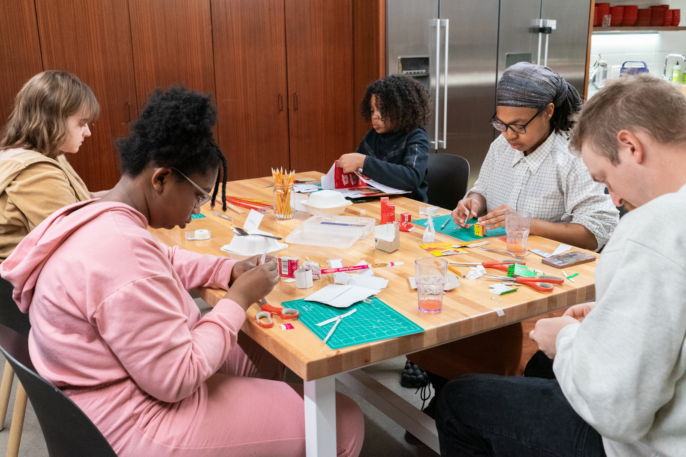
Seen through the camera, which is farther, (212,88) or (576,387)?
(212,88)

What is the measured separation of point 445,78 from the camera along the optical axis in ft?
14.6

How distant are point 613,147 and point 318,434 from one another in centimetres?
80

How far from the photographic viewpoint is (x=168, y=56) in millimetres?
3783

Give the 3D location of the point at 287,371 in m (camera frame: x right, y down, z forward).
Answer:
(-0.24, 0.61, 2.42)

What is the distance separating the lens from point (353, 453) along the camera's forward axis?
50.3 inches

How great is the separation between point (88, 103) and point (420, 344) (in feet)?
5.61

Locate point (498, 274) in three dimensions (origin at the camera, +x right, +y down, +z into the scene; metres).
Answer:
(0.42, 0.13, 1.53)

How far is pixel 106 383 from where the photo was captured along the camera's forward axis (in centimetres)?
108

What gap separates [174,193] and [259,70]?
3.09 m

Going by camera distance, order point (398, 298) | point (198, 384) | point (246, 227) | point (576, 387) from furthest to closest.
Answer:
point (246, 227) > point (398, 298) > point (198, 384) > point (576, 387)

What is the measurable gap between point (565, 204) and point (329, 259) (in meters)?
0.93

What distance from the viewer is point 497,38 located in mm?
4598

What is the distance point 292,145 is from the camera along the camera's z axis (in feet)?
14.5

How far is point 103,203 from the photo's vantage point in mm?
1142

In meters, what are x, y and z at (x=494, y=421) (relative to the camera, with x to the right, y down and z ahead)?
(0.33, 0.41, 1.21)

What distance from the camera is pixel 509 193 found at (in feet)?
7.19

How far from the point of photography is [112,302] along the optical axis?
100 centimetres

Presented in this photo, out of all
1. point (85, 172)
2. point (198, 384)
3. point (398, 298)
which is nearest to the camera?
point (198, 384)

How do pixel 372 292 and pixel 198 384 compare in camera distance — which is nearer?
pixel 198 384

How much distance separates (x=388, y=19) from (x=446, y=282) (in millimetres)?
3184

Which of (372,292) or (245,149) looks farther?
(245,149)

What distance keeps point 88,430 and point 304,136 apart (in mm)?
3706
